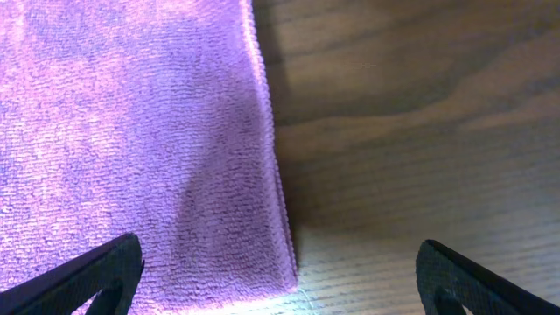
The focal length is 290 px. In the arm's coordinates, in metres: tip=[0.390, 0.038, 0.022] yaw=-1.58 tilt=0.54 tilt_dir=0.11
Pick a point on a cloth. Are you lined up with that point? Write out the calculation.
Cloth: at (136, 131)
Spot straight below the gripper: (281, 244)
Gap right in the picture ≈ -0.067 m
Gap up in the picture ≈ 0.049 m
Picture right, in the arm's axes = (cos(yaw), sin(yaw)) = (cos(-1.58), sin(-1.58)) = (-0.009, -1.000)
Picture up, in the arm's axes = (-sin(yaw), cos(yaw)) = (1.000, -0.009)
Move = gap right · picture right + gap up · picture up = -0.067 · (-0.009, -1.000) + 0.049 · (1.000, -0.009) = (0.050, 0.067) m
Goal = tip + move = (0.390, 0.038) + (0.050, 0.067) = (0.440, 0.105) m
Distance to move = √(0.050² + 0.067²) = 0.084 m
Lined up (within 0.02 m)? 0.084 ≥ 0.02, so no
